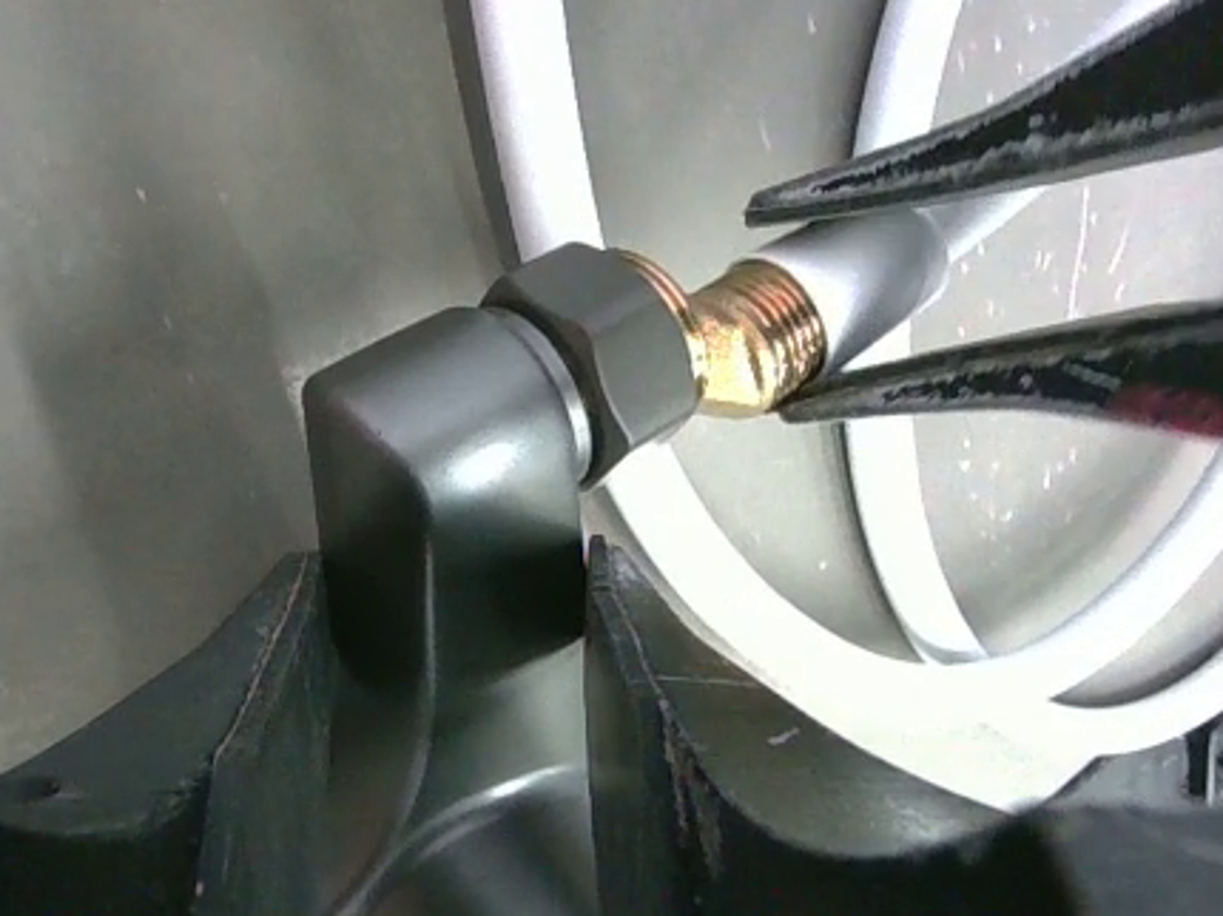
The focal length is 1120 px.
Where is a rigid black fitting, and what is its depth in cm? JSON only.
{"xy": [590, 302], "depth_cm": 13.5}
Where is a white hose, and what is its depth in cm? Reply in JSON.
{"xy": [937, 709], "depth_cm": 25.9}
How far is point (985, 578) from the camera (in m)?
0.300
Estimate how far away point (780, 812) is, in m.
0.067
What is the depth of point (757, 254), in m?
0.161
